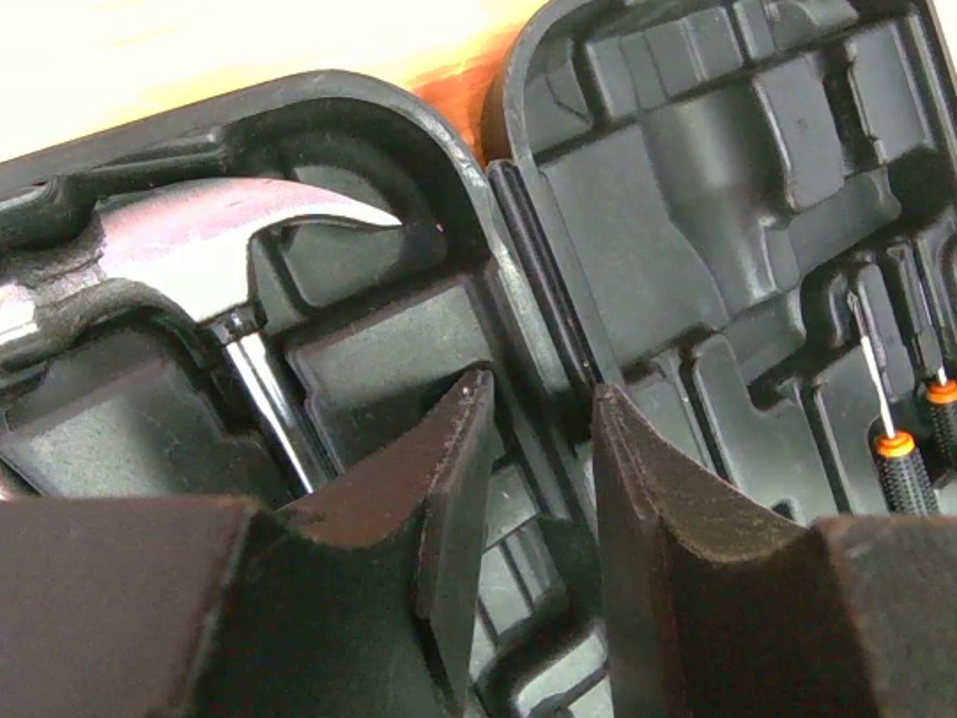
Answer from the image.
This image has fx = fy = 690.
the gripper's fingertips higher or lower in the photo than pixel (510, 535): Higher.
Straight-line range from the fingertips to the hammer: 7.7 cm.
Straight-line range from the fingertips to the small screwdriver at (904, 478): 12.8 cm.
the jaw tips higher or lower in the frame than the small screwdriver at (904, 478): Higher.
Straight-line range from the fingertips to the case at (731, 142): 9.0 cm.
